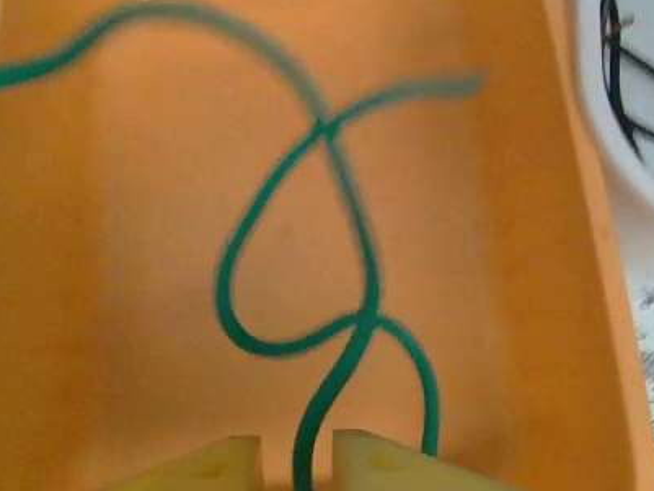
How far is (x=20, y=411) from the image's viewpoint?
0.170 meters

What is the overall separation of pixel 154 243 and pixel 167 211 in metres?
0.013

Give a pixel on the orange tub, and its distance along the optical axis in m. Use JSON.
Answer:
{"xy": [83, 250], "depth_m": 0.213}

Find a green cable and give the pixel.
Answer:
[322, 136]

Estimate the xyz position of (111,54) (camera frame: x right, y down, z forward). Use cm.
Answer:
(-8.3, -7.3, 23.8)

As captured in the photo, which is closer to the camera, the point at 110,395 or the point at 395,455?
the point at 395,455

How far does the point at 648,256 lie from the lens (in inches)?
7.29

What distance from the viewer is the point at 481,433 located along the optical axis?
0.203 metres

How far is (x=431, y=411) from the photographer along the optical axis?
0.205 m

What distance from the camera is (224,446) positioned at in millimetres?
86

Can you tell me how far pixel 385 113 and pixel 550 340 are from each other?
10.0cm

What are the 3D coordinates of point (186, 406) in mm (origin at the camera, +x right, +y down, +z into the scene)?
(-46, 53, 206)

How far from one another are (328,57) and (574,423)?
151 mm

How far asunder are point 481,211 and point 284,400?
93mm

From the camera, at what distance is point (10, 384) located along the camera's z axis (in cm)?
16.7

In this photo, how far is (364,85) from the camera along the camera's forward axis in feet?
0.778

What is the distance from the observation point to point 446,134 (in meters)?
0.231

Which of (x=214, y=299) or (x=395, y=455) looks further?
(x=214, y=299)

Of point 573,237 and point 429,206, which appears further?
point 429,206
